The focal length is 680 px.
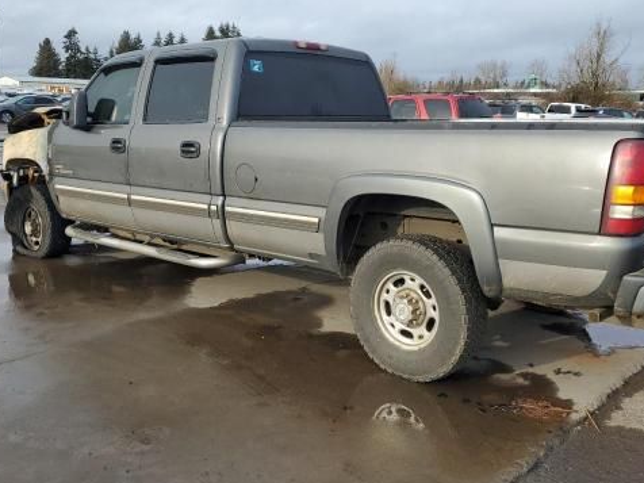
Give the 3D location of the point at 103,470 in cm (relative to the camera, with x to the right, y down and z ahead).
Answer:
(-97, 102, 308)

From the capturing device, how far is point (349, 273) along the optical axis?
446 cm

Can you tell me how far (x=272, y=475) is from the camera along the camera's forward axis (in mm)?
3041

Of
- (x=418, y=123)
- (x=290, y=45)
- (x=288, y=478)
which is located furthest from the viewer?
(x=290, y=45)

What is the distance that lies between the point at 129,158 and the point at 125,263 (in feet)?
5.97

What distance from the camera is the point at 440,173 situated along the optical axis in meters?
3.62

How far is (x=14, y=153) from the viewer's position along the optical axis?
274 inches

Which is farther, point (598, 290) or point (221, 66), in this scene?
point (221, 66)

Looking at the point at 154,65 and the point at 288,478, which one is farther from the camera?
the point at 154,65

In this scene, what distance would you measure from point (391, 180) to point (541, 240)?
899 mm

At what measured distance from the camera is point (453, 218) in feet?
12.9

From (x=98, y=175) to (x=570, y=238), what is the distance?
4128 mm

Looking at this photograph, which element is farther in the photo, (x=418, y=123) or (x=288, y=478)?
(x=418, y=123)

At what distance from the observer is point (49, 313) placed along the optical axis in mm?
5307

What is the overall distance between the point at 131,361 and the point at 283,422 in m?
1.29

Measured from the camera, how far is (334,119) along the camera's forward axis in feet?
18.0

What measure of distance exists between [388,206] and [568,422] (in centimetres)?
160

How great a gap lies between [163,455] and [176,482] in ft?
0.85

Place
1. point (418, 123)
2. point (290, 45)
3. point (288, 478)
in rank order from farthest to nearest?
point (290, 45) → point (418, 123) → point (288, 478)

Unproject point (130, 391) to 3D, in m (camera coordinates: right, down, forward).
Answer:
(-1.08, 0.85, 3.90)

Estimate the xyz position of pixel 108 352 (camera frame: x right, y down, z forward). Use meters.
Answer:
(-1.38, 0.72, 4.49)

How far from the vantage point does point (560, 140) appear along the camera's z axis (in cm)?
322

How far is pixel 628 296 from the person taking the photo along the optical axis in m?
3.23
